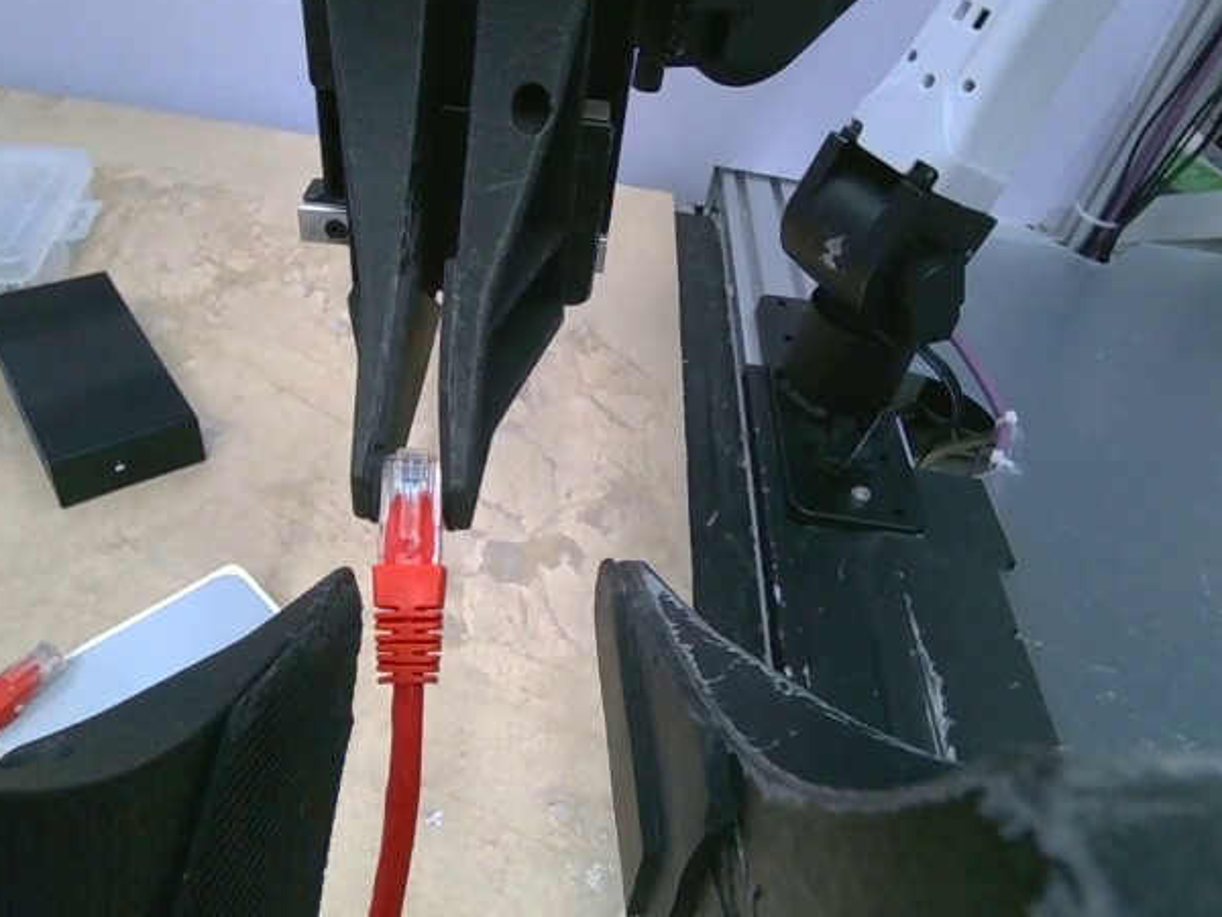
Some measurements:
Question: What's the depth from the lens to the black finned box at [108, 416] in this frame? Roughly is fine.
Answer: The depth is 40 cm.

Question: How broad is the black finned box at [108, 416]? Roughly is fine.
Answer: Close to 6 cm.

